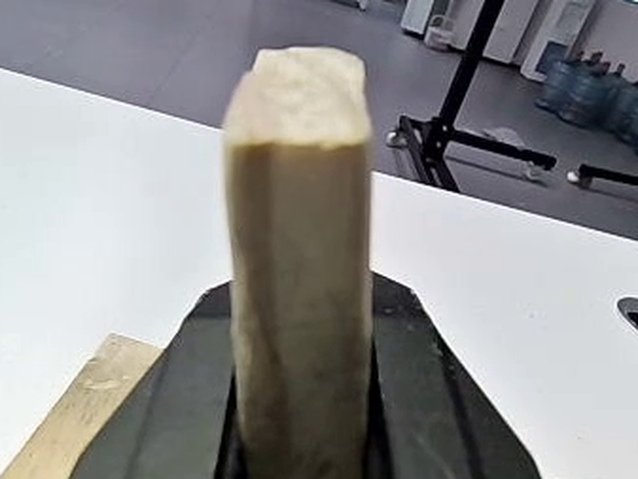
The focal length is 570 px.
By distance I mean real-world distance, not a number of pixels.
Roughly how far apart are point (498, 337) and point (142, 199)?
206 mm

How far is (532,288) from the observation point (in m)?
0.357

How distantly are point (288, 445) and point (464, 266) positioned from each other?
313 millimetres

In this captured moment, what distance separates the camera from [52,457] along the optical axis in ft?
0.527

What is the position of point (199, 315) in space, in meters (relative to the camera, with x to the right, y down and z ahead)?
(-0.014, 0.009, 0.070)

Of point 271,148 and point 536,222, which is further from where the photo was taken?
point 536,222

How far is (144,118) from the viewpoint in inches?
15.92

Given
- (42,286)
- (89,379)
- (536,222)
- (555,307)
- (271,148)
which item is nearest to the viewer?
(271,148)

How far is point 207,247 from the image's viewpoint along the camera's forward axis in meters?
0.294

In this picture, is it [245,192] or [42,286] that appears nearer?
[245,192]

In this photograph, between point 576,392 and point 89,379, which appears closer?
point 89,379

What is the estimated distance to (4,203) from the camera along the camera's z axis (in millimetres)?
278

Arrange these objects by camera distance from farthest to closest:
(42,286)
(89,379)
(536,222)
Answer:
(536,222)
(42,286)
(89,379)

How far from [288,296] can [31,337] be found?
19.3 cm

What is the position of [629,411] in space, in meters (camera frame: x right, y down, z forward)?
(0.151, 0.084, 0.280)

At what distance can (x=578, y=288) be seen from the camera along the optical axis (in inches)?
14.75

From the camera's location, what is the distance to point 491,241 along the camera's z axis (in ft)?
1.303

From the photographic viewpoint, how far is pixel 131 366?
0.197 meters

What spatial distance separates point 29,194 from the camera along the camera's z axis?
0.290m

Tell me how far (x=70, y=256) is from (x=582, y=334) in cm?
27.4

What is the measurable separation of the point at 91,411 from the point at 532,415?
185 millimetres

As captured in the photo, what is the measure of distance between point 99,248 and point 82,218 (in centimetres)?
2.6

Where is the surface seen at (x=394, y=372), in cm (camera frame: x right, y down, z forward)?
(0.8, 1.4, 6.2)
